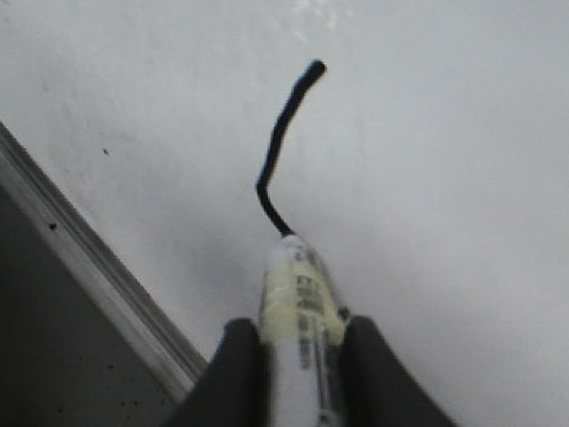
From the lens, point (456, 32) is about 16.0 centimetres away.
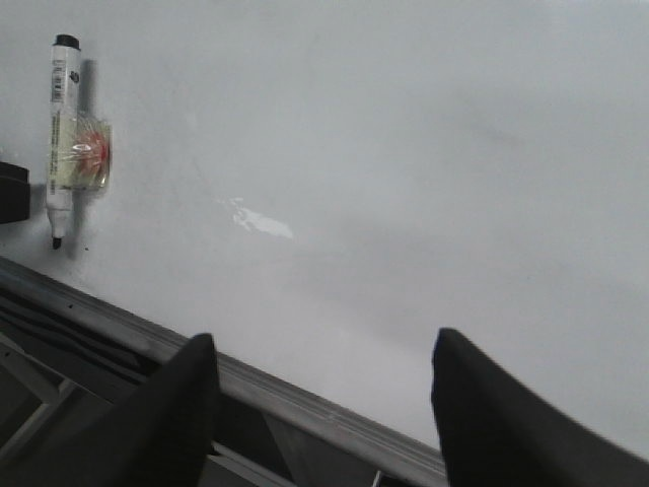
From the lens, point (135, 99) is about 31.3 centimetres away.
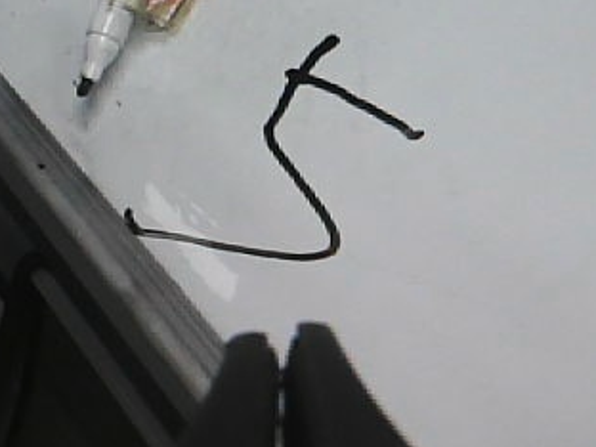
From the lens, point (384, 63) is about 34.2 centimetres away.
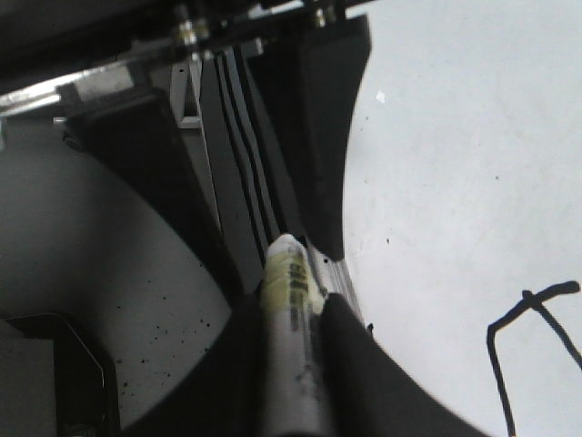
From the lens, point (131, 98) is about 11.1 centimetres away.
